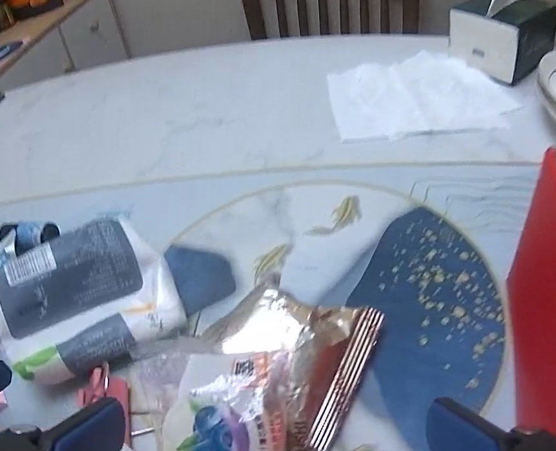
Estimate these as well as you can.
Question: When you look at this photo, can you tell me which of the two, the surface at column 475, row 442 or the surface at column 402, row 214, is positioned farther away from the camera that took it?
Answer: Farther: the surface at column 402, row 214

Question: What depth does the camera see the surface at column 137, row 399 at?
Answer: Roughly 26 centimetres.

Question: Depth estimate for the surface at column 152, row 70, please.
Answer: Looks like 59 centimetres.

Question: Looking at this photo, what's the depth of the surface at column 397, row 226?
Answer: About 33 centimetres from the camera.

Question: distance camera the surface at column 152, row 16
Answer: Estimated at 118 centimetres.

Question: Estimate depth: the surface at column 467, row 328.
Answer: It's 26 centimetres away.

